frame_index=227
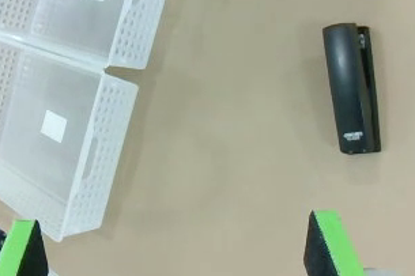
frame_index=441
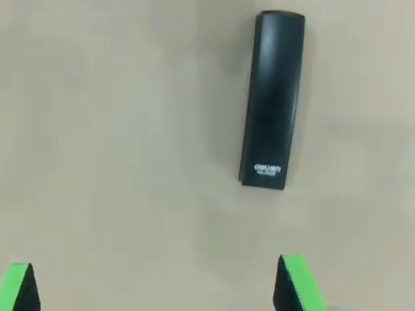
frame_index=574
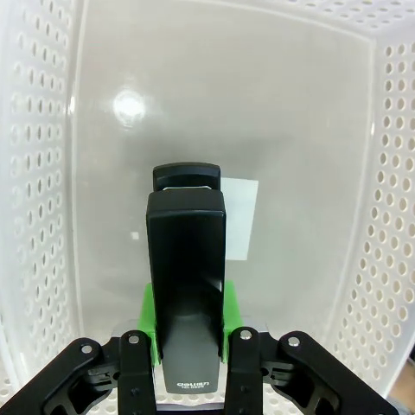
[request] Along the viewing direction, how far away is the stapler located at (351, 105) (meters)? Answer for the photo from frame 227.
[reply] 0.405 meters
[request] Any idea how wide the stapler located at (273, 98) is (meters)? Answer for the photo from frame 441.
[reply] 0.031 meters
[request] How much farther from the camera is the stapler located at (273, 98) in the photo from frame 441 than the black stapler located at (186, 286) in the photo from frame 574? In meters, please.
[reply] 0.153 meters
